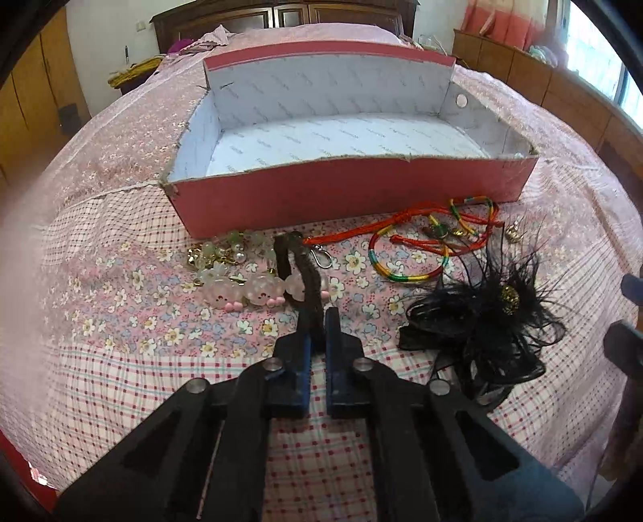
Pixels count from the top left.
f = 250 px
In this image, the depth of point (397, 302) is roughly 117 millimeters.
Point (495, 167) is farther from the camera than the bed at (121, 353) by 32 millimeters.
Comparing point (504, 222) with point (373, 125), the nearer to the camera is point (504, 222).
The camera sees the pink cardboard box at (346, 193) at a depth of 131 millimeters.
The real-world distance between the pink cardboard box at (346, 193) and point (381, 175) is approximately 22 millimeters.
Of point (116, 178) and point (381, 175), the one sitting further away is point (116, 178).
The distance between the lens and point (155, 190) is 178 millimeters.
